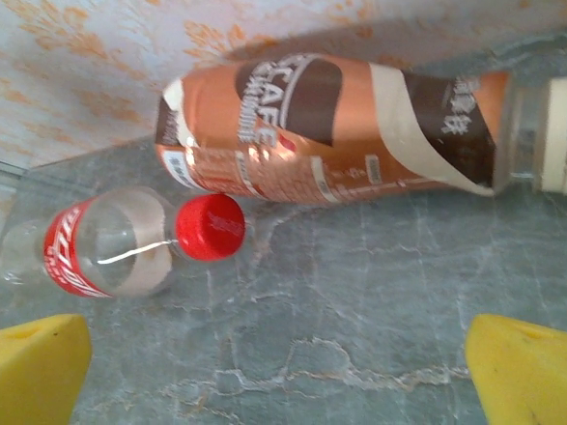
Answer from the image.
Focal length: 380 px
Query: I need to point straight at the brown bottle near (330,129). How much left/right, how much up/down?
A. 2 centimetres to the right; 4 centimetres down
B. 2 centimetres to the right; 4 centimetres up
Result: B
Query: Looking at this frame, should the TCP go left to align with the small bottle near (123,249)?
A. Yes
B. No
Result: A
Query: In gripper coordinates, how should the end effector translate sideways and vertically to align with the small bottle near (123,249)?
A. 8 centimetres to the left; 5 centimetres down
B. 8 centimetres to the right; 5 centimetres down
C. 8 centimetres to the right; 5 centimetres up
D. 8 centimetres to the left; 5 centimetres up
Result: A
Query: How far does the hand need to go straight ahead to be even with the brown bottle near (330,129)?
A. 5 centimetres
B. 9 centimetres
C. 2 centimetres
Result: A
